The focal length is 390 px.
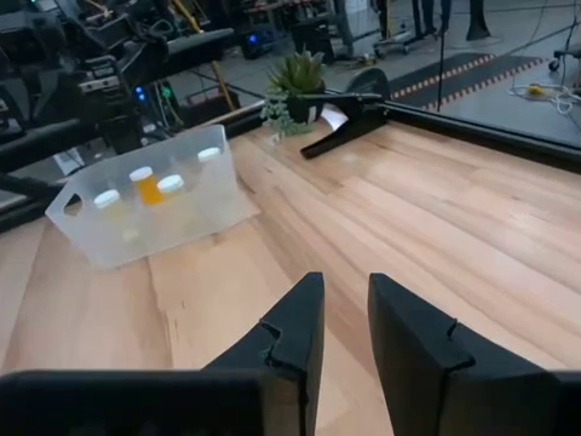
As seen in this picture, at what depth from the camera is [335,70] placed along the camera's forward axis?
15.265 ft

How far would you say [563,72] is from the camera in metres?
2.826

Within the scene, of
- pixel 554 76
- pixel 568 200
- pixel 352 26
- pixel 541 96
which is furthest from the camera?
pixel 352 26

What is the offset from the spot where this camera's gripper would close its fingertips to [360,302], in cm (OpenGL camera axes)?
(3.7, -4.5, -18.8)

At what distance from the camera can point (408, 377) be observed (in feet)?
0.252

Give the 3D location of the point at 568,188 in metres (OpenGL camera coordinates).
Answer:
(0.254, 0.027, -0.340)

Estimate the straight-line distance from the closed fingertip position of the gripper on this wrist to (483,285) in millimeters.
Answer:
209

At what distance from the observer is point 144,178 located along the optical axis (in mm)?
478

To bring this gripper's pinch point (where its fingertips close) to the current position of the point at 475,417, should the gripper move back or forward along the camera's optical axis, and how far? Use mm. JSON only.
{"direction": "back", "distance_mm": 57}

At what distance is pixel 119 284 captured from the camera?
1.361 feet

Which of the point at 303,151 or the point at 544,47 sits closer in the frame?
the point at 303,151

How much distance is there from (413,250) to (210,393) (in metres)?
0.316

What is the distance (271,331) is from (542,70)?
370.2cm

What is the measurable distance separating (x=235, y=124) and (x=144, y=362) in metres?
0.511

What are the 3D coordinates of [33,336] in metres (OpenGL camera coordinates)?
(-0.241, -0.111, -0.379)

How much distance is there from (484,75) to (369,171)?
134.23 inches

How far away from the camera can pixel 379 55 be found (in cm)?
473.2

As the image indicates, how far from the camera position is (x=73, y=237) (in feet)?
1.371

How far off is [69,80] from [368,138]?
1.274 ft

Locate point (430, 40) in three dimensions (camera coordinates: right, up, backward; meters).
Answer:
(1.740, 2.200, -4.748)

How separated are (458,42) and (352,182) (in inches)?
183.96

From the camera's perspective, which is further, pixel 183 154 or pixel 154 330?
pixel 183 154

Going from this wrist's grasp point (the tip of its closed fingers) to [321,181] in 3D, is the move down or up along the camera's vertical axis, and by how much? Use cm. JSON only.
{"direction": "up", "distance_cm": 6.5}

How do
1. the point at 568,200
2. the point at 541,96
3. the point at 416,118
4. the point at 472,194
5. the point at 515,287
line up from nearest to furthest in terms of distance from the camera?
the point at 515,287 < the point at 568,200 < the point at 472,194 < the point at 416,118 < the point at 541,96

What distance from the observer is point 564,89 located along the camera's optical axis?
2.566 metres

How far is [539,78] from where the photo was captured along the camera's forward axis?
286.1cm

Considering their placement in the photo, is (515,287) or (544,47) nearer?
(515,287)
